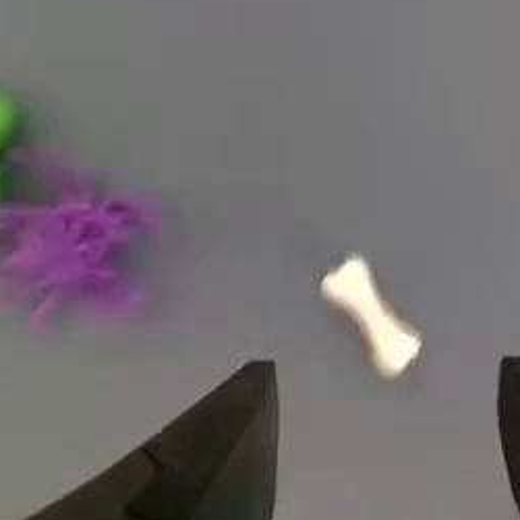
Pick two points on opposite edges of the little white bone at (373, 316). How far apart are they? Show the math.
True size ≈ 2.5 cm
Edge pixels: (336, 266), (409, 364)
Apparent size = √((409 - 336)² + (364 - 266)²) = 122 px
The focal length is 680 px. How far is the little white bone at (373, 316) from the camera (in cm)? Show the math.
Distance from the camera = focal length × true size / apparent size = 680 × 2.5 / 122 = 13.9 cm
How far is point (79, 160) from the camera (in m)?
0.127
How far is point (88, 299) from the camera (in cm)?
13.0
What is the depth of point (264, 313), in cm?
13.8
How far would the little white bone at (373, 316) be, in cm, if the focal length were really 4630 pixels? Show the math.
Distance from the camera = focal length × true size / apparent size = 4630 × 2.5 / 122 = 94.9 cm
